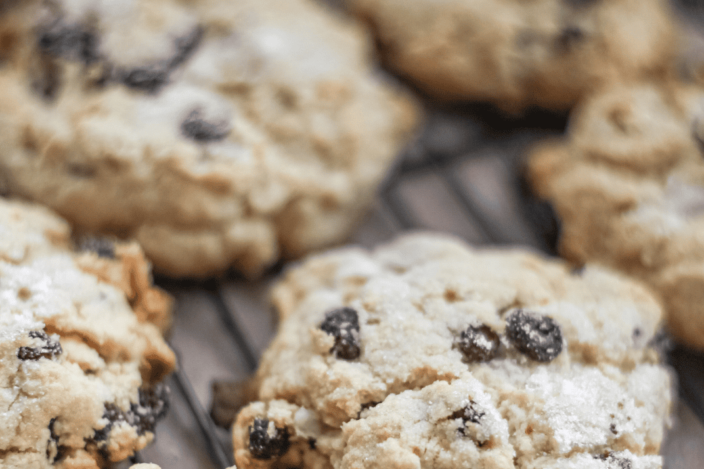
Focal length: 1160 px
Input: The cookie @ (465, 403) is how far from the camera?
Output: approximately 19.5 cm
